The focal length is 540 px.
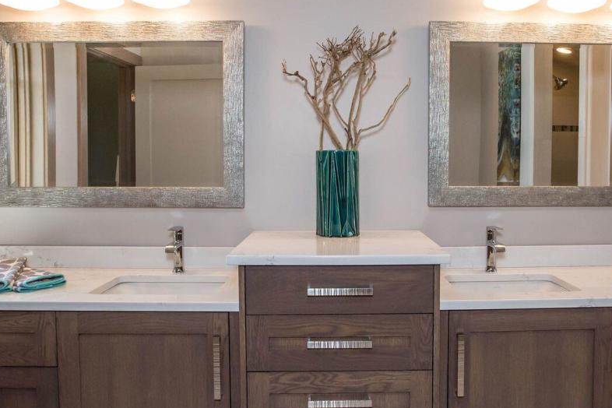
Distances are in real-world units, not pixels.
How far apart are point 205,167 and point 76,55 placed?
0.68 metres

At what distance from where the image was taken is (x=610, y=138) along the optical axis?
83.9 inches

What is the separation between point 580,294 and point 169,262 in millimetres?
1539

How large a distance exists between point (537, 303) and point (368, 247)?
561mm

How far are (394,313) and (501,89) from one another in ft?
3.49

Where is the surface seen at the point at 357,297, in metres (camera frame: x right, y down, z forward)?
(0.16, 0.28, 1.65)

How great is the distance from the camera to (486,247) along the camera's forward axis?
217 centimetres

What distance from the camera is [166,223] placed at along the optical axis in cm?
224

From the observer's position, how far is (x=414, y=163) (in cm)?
218

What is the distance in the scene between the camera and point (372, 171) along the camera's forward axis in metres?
2.19

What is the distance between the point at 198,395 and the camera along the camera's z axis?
1727 mm

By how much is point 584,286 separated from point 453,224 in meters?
0.54

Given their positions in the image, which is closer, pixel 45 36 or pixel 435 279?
pixel 435 279

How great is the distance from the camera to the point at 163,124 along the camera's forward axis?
7.19ft

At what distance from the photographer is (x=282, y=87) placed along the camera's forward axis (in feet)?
7.14

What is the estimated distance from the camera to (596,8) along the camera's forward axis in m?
2.11

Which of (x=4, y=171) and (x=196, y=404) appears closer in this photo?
(x=196, y=404)

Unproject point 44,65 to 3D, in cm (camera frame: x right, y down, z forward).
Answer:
(-105, -56, 221)

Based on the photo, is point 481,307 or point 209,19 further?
point 209,19

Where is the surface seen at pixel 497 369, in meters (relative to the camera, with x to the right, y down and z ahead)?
(0.61, 0.52, 1.69)

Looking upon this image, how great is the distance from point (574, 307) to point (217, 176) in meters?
1.39
